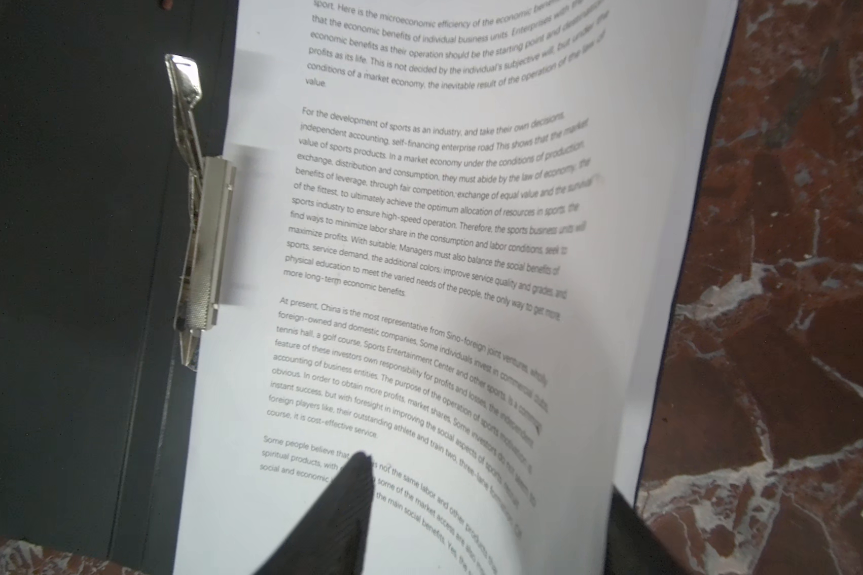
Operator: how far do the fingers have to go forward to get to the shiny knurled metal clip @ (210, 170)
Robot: 85 mm
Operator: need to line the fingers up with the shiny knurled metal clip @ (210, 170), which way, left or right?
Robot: Left
